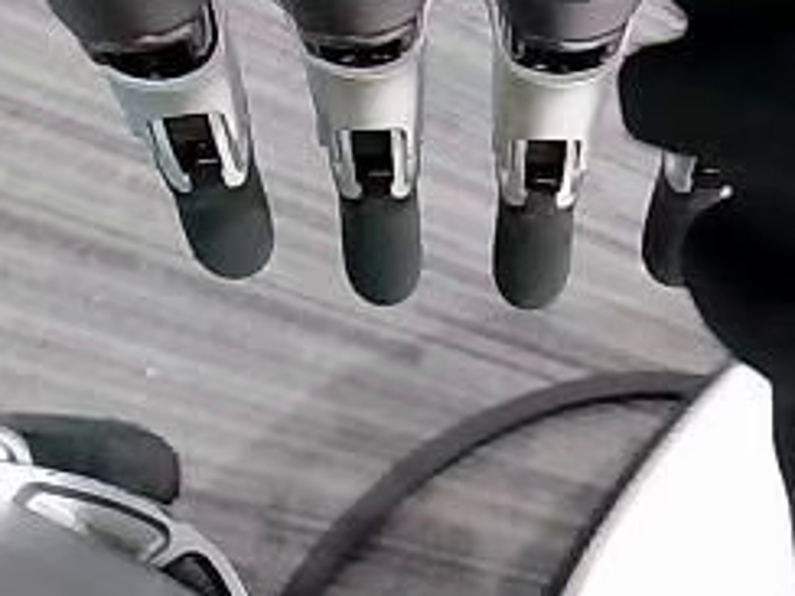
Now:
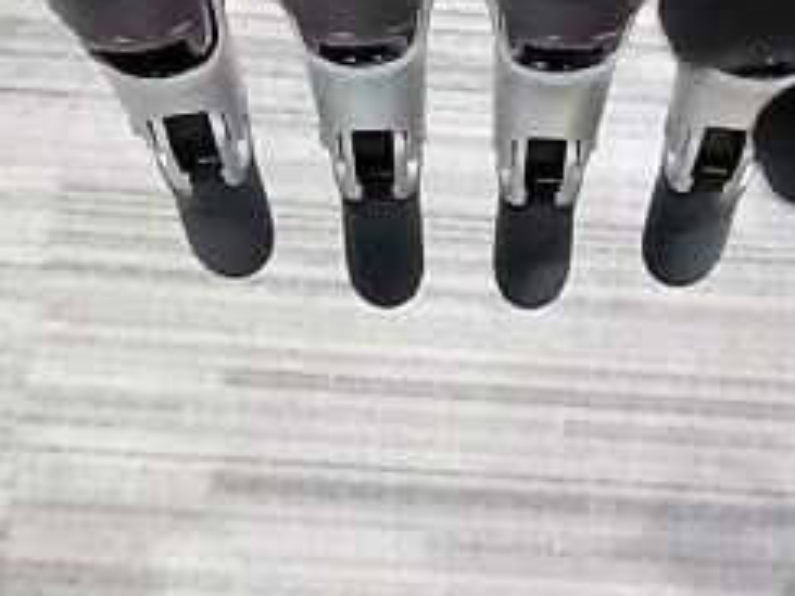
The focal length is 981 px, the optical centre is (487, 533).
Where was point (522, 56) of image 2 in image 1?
on the gripper
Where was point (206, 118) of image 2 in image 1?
on the gripper
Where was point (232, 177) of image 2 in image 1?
on the gripper
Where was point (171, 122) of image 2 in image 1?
on the gripper
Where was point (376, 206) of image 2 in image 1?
on the gripper
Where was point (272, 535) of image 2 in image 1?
out of view
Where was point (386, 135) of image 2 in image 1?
on the gripper
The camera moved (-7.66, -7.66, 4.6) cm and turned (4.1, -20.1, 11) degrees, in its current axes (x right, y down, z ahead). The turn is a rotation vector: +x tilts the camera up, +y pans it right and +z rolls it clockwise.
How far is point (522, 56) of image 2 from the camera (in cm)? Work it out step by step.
In image 1: it moves with the camera, so can't triangulate
Depth by eye ≈ 14.6 cm
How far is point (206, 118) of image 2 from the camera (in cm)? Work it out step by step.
In image 1: it moves with the camera, so can't triangulate
Depth by eye ≈ 15.1 cm
